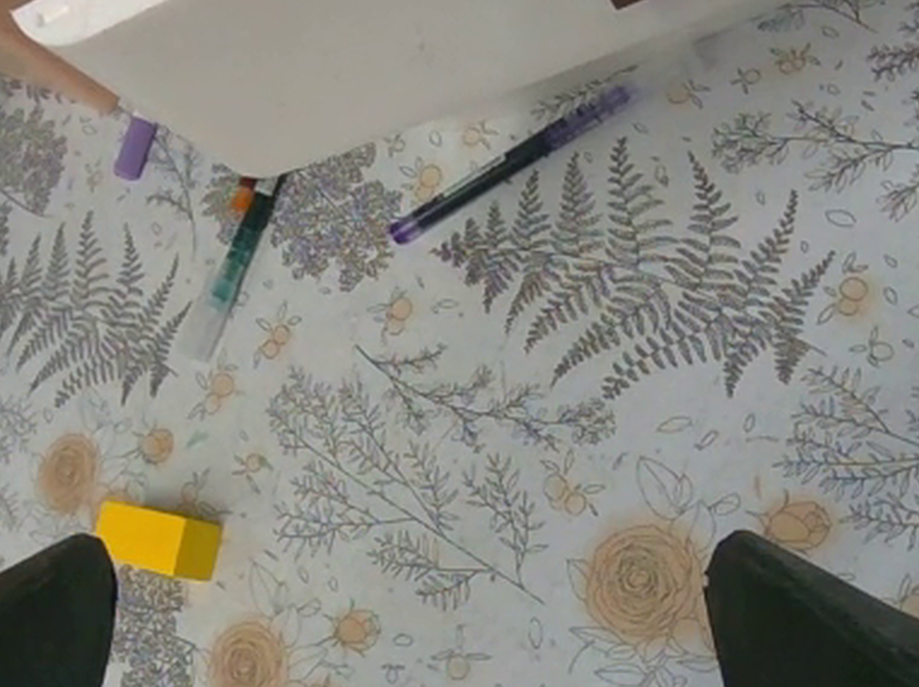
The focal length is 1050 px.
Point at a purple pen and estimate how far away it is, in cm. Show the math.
Pixel: (613, 100)
Endpoints: (391, 238), (628, 90)
Size in pixels = sqrt((628 - 391)^2 + (238 - 90)^2) = 279 px
Physical size: about 11.4 cm
Depth = focal length * physical size / size in pixels = 1050 * 11.4 / 279 = 42.9 cm
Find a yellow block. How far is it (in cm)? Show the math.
Pixel: (160, 541)
Endpoints: (97, 527), (214, 555)
Size in pixels = sqrt((214 - 97)^2 + (555 - 527)^2) = 120 px
Physical size: about 5.4 cm
Depth = focal length * physical size / size in pixels = 1050 * 5.4 / 120 = 47.2 cm
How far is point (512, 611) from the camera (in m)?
0.388
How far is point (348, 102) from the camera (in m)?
0.259
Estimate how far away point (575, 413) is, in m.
0.395
